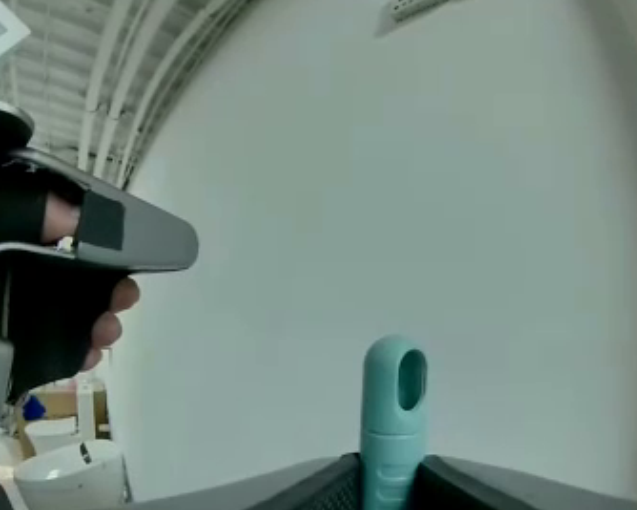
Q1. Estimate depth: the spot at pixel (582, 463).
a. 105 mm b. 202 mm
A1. a

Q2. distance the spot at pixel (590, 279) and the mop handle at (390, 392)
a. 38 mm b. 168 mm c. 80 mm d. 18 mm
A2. b

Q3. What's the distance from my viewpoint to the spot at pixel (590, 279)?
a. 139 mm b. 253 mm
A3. a

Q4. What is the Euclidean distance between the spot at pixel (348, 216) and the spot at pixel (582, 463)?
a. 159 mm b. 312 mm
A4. b

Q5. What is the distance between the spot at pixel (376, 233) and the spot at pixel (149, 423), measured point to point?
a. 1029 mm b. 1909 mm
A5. a

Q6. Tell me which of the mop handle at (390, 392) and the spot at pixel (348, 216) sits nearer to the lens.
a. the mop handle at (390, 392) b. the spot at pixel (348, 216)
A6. a

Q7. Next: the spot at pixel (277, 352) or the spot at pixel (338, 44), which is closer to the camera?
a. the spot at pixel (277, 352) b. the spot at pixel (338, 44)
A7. a

